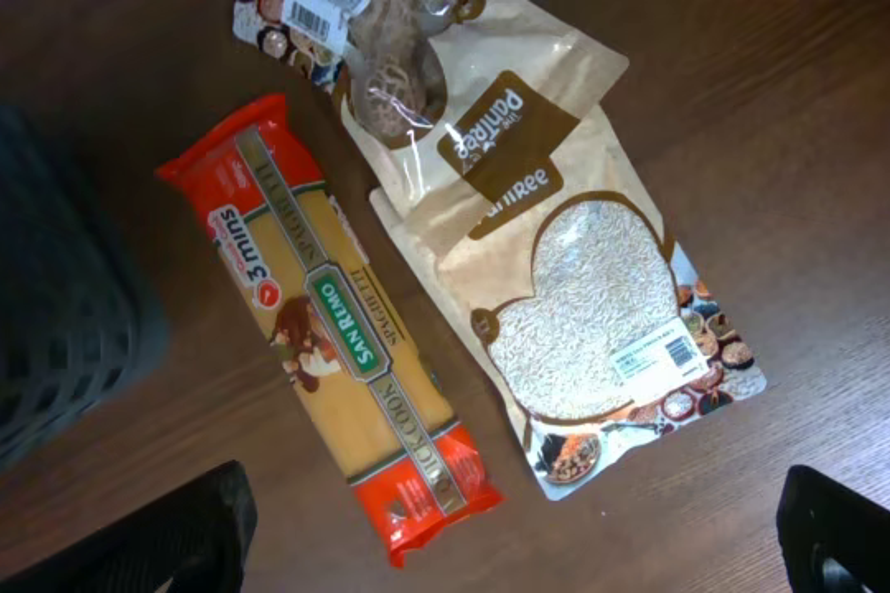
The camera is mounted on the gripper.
Query: How far off is the packet located at 246,175 from the hand's fingertips?
Result: The packet located at 246,175 lies roughly 32.3 cm from the fingertips.
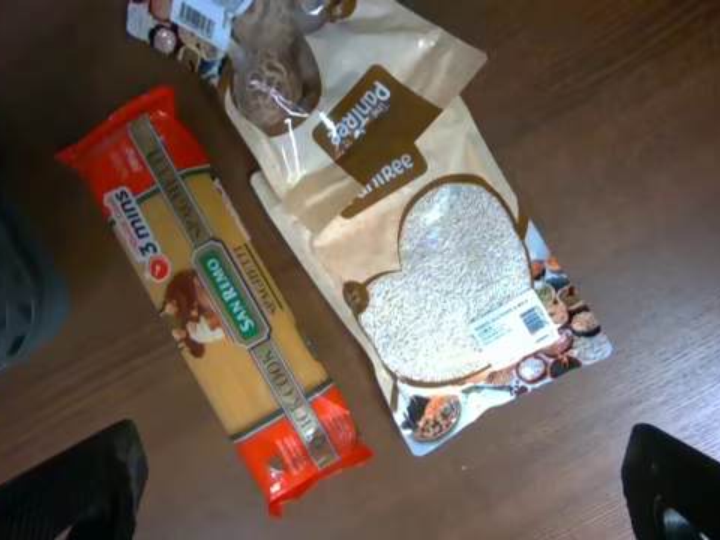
Query: How far off is the packet located at 138,159 from the hand's fingertips?
Result: The packet located at 138,159 lies roughly 32.3 cm from the fingertips.
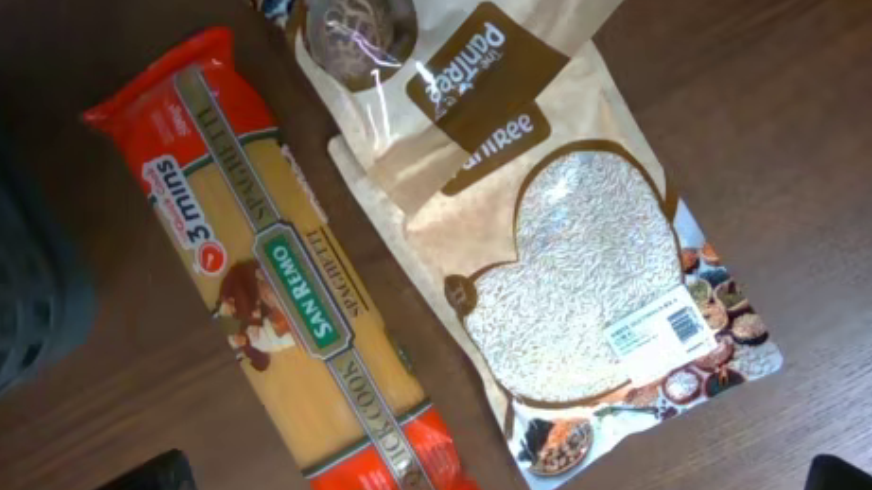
Query: How far off is the packet located at 190,125 from the hand's fingertips?
Result: The packet located at 190,125 lies roughly 32.1 cm from the fingertips.
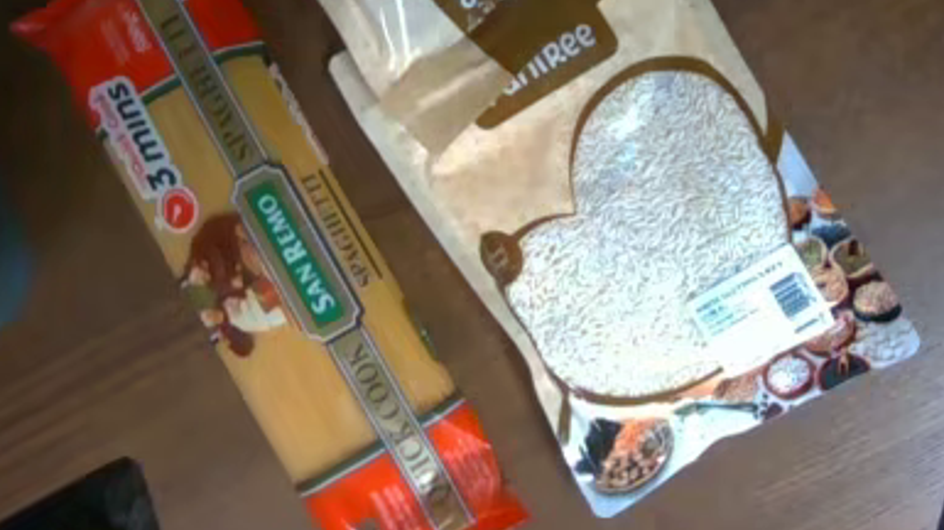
Query: How far off is the packet located at 145,30 from the hand's fingertips?
Result: The packet located at 145,30 lies roughly 32.3 cm from the fingertips.
